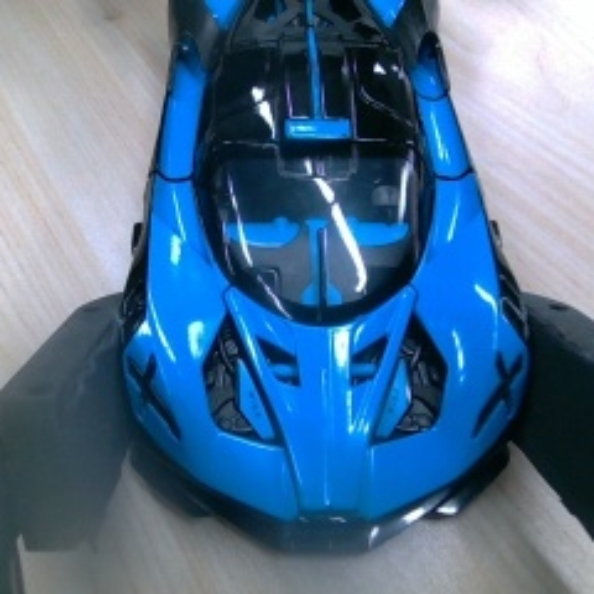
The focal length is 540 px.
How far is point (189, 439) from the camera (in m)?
0.080
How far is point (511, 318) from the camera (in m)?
0.078
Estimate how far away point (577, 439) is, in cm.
7.0
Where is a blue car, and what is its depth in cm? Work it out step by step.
Location: (325, 357)
Edges: (129, 274), (511, 274)
Span in the image = 511 - 129 = 382 px
Physical span ≈ 5.9 cm
Depth = focal length * physical span / span in the image = 540 * 5.9 / 382 = 8.3 cm
